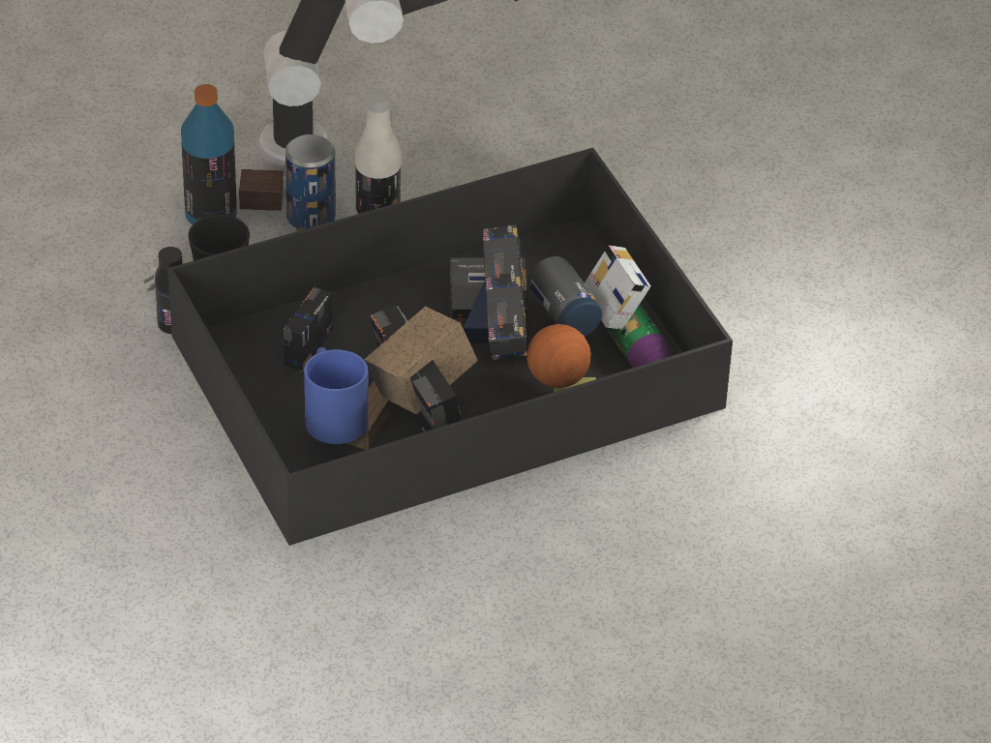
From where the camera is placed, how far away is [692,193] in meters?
4.650

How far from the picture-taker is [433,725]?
3.973 m

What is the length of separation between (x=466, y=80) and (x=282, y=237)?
1.760ft

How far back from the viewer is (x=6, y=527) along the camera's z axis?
13.702 ft

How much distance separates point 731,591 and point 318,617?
0.499m

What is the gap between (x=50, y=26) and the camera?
15.972 ft

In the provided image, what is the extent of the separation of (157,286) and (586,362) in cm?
56.2

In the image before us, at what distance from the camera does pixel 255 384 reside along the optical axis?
4.360 metres

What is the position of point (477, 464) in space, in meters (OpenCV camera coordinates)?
(-0.022, 0.115, 4.220)

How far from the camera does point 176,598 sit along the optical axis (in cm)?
410.2

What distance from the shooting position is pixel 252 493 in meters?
4.228

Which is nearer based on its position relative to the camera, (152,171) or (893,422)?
(893,422)

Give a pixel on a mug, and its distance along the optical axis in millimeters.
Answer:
[336, 396], 4183 millimeters

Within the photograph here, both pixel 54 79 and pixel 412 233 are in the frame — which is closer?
pixel 412 233

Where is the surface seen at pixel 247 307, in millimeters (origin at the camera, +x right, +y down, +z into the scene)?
(-322, -84, 4441)

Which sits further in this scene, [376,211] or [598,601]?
[376,211]

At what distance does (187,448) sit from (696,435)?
0.641 m

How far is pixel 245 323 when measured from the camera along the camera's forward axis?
14.566ft
